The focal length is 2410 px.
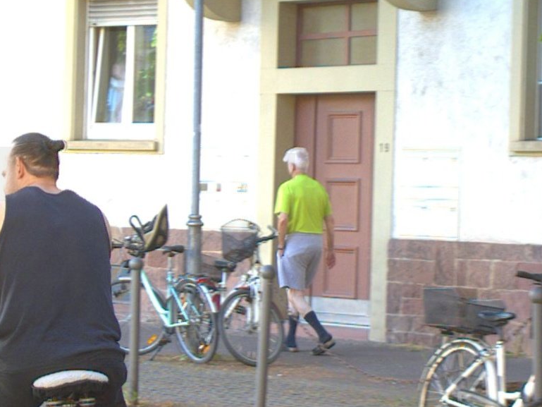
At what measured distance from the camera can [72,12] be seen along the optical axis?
25690 millimetres

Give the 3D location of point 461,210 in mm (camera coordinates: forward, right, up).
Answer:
(21715, 1695, -65)

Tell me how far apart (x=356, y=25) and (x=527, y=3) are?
310 centimetres

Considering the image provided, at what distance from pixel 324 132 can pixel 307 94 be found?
42 cm

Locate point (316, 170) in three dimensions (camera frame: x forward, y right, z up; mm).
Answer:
(21200, 400, 291)

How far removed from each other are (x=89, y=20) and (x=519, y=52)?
19.5 ft

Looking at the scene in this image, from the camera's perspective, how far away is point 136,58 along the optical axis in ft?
84.9

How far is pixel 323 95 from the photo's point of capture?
76.8 feet

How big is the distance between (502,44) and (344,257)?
2.33 m

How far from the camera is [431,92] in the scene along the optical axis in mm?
22061

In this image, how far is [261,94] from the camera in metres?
23.7

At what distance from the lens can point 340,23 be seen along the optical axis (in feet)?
77.8

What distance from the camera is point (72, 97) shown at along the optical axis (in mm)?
25640

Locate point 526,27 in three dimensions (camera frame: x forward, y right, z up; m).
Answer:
(21.12, 2.21, 1.51)

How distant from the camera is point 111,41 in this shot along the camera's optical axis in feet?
83.7

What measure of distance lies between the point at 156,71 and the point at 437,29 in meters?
4.12

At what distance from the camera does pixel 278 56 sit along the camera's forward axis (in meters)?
23.6
